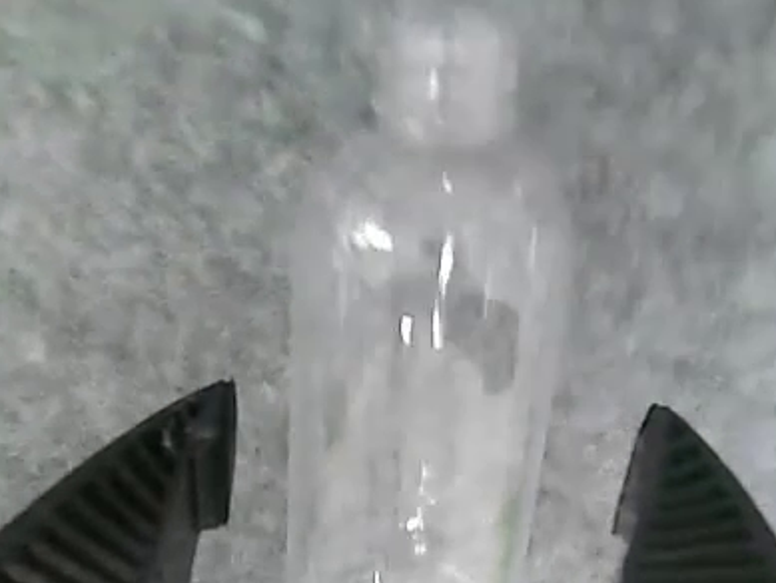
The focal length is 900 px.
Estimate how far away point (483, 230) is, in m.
0.152
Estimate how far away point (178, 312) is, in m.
0.162
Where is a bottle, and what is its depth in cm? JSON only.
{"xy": [429, 252], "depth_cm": 15.1}
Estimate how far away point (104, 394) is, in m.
0.168
